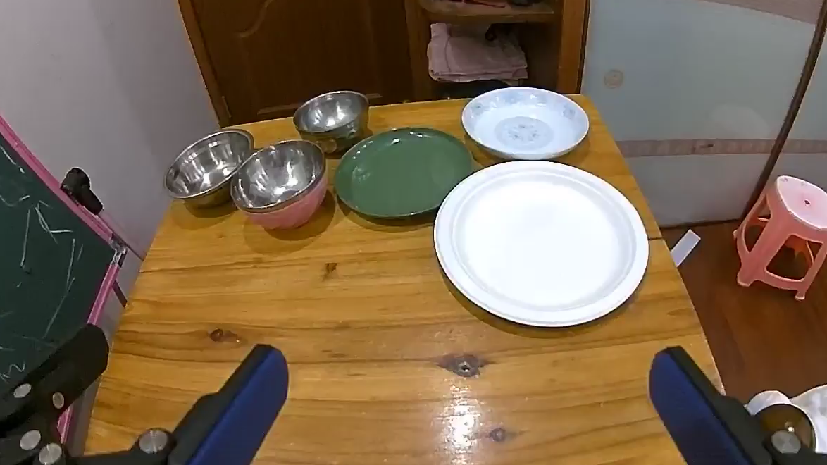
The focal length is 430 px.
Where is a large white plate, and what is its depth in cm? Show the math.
Location: (539, 242)
Opposite edges: (435, 227), (646, 260)
Apparent span = √((646 - 435)² + (260 - 227)²) = 214 px
Real span ≈ 22.7 cm
Depth = focal length · real span / apparent span = 430 · 22.7 / 214 = 45.6 cm
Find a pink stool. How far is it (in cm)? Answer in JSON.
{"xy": [797, 216], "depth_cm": 97.3}
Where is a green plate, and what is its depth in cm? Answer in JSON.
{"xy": [402, 172], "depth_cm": 55.0}
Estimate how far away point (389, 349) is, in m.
0.384
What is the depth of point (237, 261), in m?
0.462
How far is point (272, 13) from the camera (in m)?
1.321
